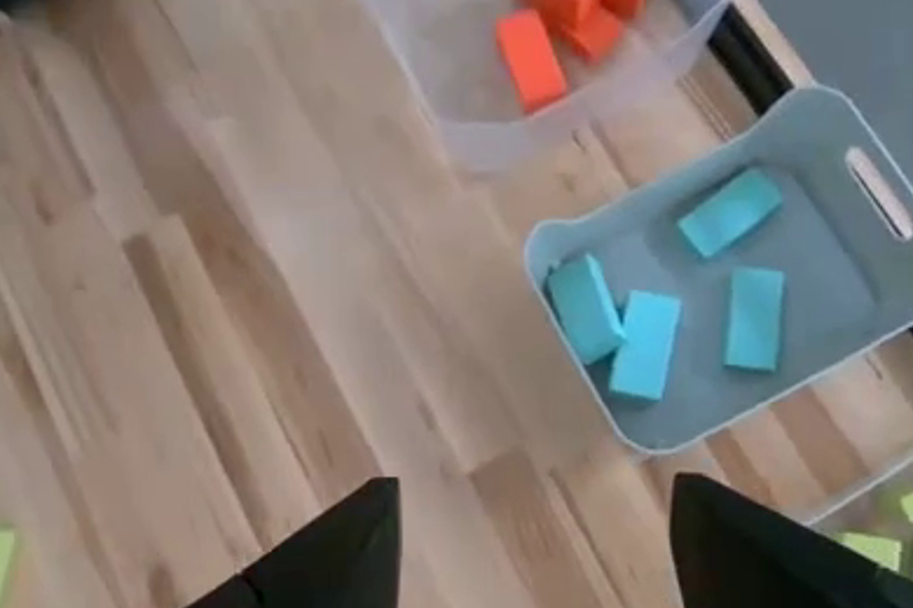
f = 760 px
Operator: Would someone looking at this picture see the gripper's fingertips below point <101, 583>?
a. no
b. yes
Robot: a
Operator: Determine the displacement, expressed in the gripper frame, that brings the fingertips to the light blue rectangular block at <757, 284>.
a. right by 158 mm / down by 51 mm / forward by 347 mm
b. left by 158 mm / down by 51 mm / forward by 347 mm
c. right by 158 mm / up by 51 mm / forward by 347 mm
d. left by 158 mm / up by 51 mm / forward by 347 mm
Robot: a
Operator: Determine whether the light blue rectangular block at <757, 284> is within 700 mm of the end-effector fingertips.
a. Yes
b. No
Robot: a
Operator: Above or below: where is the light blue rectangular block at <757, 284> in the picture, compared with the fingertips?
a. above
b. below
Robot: a
